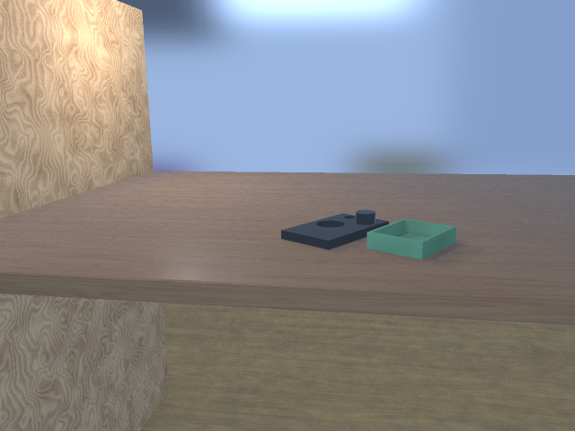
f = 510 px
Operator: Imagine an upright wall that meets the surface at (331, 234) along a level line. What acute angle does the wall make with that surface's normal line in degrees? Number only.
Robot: 2
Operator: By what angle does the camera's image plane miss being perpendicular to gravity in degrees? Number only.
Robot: 77
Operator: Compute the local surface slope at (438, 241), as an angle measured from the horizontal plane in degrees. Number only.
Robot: 89
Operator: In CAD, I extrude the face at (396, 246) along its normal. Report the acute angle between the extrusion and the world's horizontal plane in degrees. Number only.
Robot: 0
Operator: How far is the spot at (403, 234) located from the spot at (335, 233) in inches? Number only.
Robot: 4
